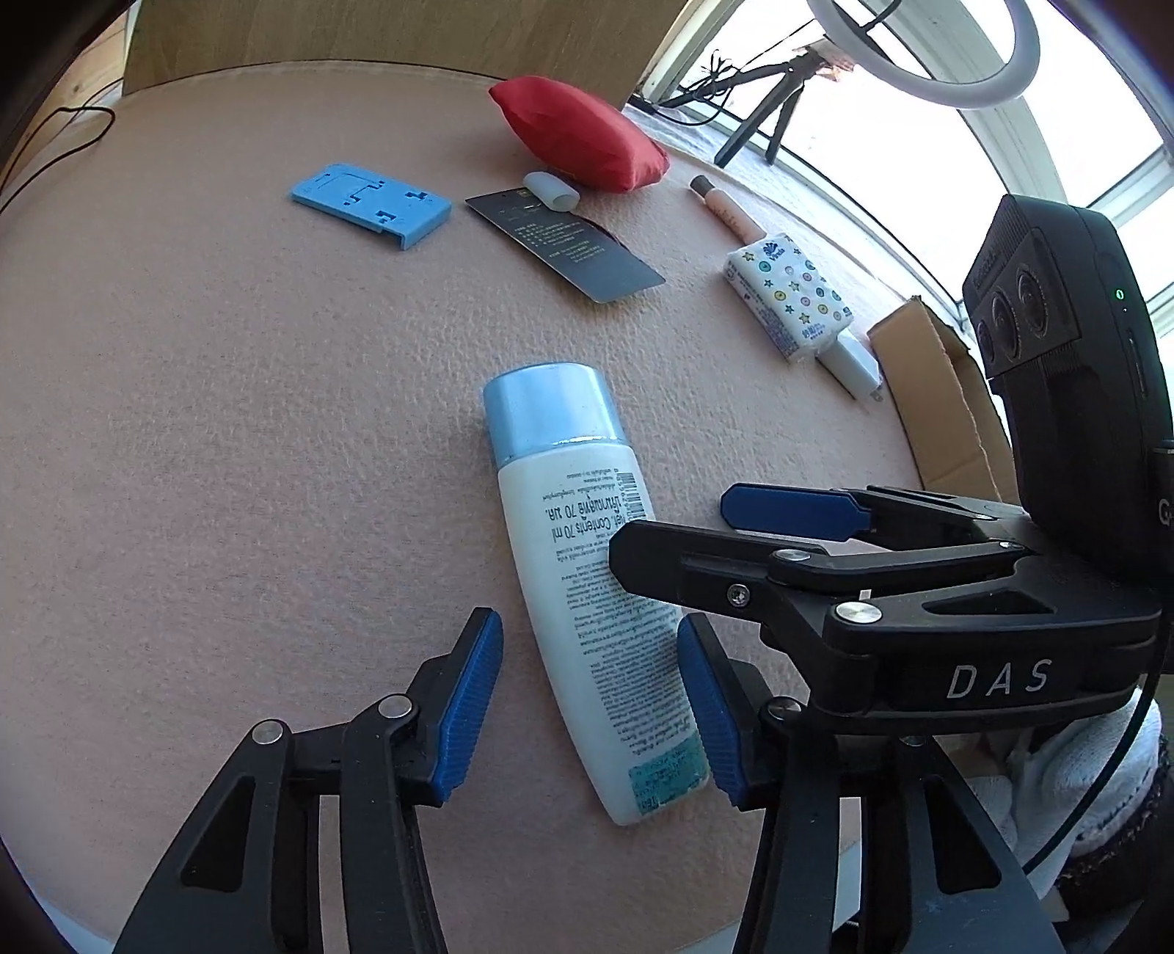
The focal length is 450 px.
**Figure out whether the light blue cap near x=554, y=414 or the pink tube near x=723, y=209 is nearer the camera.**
Should be the light blue cap.

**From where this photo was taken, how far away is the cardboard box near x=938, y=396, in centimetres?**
26.4 cm, roughly.

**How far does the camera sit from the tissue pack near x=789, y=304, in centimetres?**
The tissue pack near x=789, y=304 sits about 22.4 cm away.

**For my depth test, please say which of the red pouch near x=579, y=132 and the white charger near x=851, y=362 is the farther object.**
The white charger sits farther back.

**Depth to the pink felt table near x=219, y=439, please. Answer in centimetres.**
Maybe 10.6 cm.

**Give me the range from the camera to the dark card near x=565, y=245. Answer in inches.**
It's about 7.4 in away.

